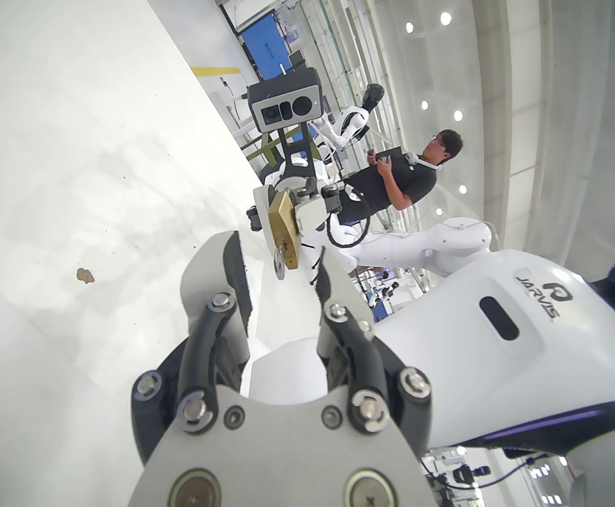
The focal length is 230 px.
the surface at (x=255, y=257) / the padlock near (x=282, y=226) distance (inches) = 13.8
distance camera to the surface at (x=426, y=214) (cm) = 553.1
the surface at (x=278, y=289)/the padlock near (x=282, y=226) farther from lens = surface at (x=278, y=289)
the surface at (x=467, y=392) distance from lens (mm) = 290
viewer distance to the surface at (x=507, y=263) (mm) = 345
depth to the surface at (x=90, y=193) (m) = 0.208
